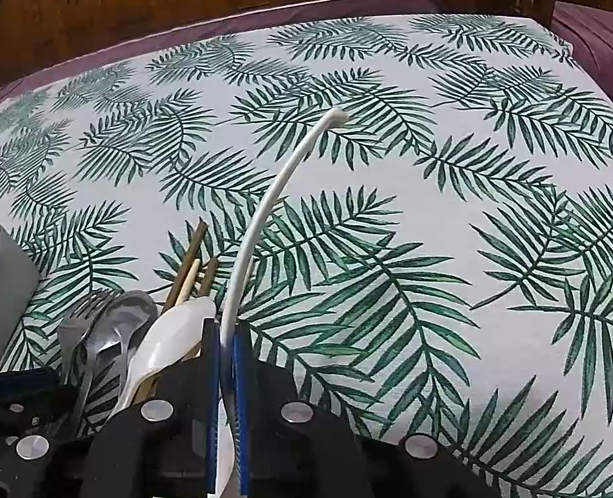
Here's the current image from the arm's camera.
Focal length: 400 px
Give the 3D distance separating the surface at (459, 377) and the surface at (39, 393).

0.217m

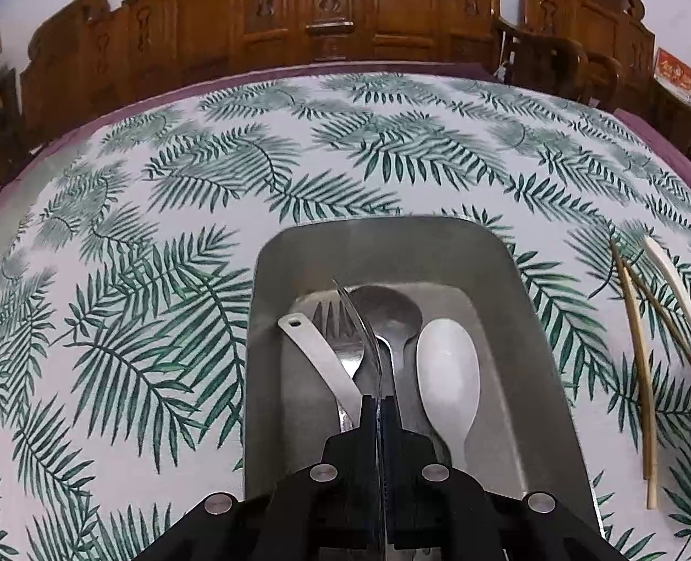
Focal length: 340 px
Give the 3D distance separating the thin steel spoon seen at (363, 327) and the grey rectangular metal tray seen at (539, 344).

0.091m

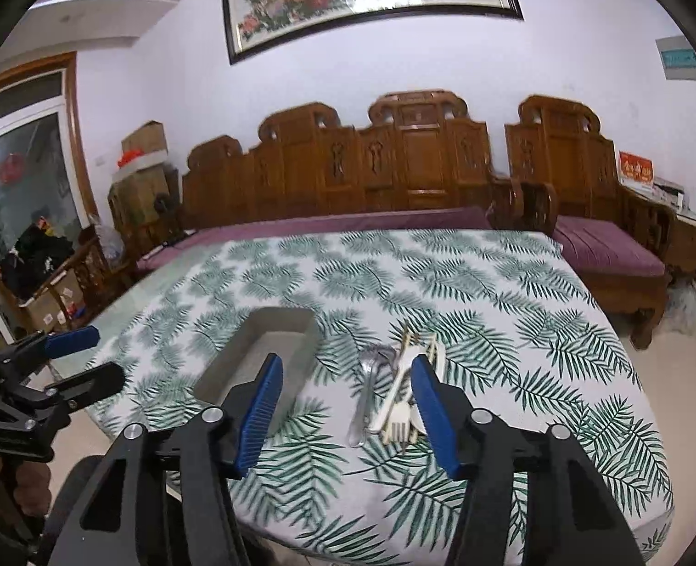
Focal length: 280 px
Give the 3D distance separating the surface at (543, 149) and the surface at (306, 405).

1.544m

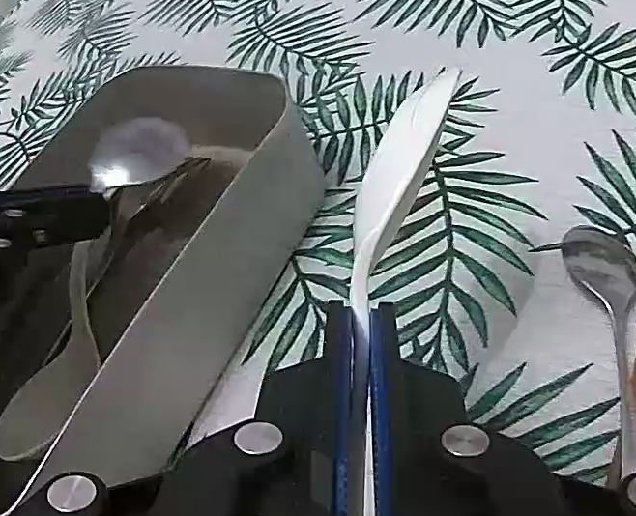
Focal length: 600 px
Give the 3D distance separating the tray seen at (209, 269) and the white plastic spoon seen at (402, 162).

0.093m

